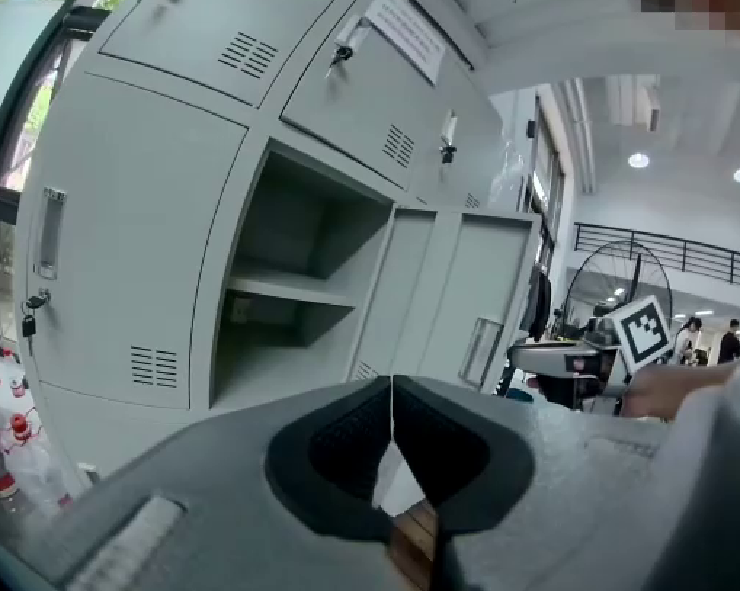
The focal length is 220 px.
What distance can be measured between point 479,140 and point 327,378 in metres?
0.77

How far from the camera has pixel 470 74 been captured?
393 mm

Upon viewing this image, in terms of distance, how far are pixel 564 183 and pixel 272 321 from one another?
6.90 m

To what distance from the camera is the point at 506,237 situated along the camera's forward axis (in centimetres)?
26.2

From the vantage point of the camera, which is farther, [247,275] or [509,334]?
[247,275]

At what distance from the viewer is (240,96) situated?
203 mm

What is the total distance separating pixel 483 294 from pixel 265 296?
2.120 ft

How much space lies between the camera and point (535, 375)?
0.815ft

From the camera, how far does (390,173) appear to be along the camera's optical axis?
36.4cm

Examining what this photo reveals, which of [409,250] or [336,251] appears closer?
[409,250]

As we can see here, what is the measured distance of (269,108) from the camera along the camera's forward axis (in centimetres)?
22.8

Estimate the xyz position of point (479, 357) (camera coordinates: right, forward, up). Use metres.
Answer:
(0.150, 0.282, -0.091)

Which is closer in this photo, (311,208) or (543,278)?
(311,208)

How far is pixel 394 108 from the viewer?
0.32 m

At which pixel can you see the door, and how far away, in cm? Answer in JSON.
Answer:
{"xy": [480, 285], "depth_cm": 29.0}

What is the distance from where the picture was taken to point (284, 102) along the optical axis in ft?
0.77

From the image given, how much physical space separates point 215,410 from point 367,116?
552mm

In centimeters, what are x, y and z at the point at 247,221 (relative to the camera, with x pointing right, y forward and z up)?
(-36.7, 59.4, 21.1)
